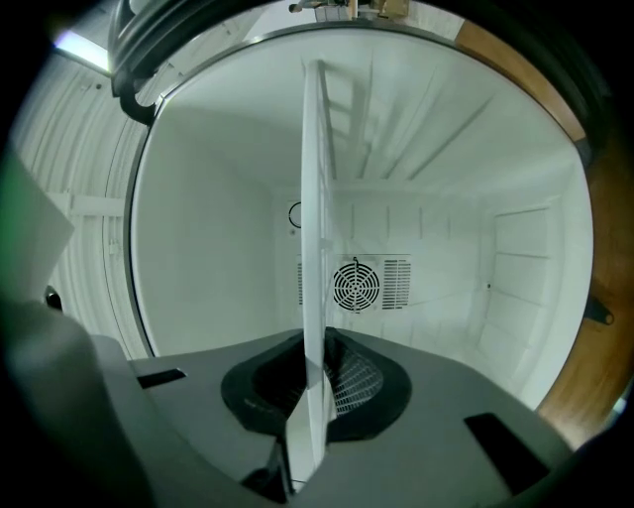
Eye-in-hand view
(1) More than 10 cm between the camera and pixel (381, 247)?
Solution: Yes.
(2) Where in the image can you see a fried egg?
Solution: This photo doesn't show any fried egg.
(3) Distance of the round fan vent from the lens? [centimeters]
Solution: About 24.5 cm.
